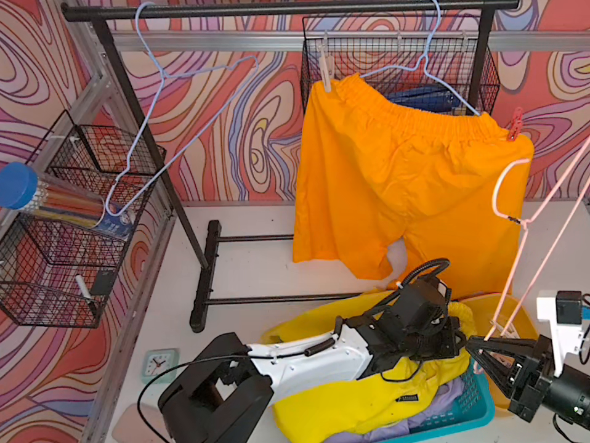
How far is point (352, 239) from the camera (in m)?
1.048
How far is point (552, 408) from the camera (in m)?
0.511
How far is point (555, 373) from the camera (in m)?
0.503
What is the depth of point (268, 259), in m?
1.100
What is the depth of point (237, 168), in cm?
117.9
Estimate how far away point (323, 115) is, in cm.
80.3
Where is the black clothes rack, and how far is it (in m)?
(210, 298), 1.043 m
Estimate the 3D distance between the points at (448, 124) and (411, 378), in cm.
42.1
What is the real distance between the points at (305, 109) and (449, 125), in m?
0.272
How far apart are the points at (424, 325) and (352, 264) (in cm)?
42.0
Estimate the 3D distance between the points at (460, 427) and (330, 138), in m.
0.559
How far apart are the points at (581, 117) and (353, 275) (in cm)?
65.8
